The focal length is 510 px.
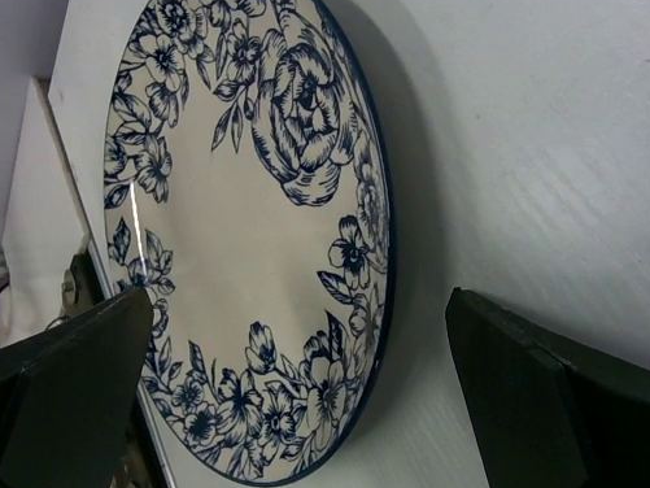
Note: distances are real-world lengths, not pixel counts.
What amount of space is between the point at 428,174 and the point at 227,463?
150 millimetres

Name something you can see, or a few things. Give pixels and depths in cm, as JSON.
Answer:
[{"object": "plate", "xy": [236, 204], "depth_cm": 22.0}]

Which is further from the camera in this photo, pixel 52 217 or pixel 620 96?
pixel 52 217

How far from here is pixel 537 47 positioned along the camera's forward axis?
12.6 centimetres

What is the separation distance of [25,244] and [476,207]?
547 millimetres

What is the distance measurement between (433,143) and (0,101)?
0.482m

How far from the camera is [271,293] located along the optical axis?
0.680 feet

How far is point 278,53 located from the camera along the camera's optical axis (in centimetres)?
18.5

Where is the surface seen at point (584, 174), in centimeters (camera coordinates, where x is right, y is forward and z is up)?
(6.1, 12.2, 1.6)

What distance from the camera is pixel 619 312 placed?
0.120 metres

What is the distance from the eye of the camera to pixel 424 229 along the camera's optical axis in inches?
6.15

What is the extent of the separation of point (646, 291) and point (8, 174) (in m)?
0.615

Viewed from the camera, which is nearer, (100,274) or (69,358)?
(69,358)

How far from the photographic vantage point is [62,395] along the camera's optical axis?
9.2 cm

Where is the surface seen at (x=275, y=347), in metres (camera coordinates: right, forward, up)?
(-0.020, 0.208, -0.042)

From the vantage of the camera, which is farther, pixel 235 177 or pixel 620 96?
pixel 235 177

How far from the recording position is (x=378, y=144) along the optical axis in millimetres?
138

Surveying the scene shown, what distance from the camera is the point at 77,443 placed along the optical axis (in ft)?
0.324
